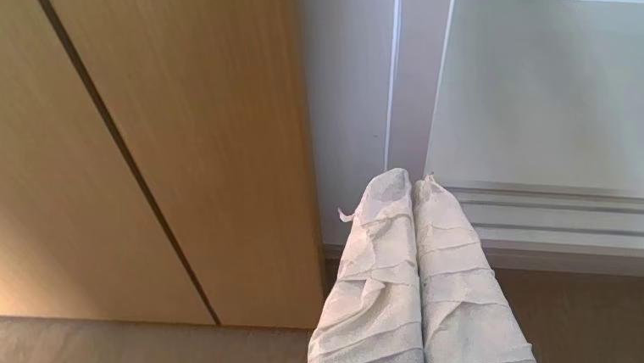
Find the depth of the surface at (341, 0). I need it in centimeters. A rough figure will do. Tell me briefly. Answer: The surface at (341, 0) is at a depth of 48 centimeters.
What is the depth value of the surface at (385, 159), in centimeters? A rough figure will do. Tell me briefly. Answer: The z-distance from the camera to the surface at (385, 159) is 65 centimeters.
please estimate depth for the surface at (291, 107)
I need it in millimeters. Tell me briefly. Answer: The surface at (291, 107) sits 422 millimeters from the camera.
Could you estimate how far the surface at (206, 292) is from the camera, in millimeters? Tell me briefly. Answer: The estimated depth of the surface at (206, 292) from the camera is 698 millimeters.
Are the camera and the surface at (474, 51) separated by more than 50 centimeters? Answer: yes
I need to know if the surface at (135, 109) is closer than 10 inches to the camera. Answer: no
